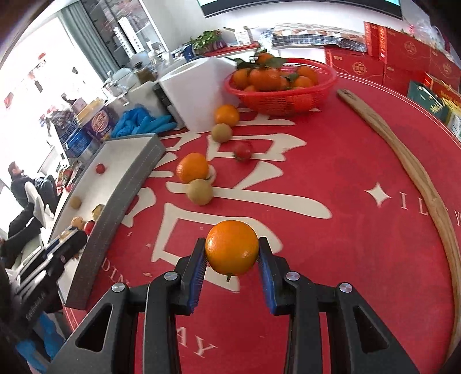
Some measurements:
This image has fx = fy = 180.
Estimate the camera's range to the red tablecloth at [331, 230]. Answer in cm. 12.7
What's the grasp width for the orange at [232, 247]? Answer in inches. 1.3
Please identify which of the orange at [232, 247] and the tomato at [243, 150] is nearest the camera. orange
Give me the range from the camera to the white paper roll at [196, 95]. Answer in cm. 20.6
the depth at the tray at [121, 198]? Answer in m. 0.200
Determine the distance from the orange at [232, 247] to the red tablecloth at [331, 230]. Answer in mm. 85
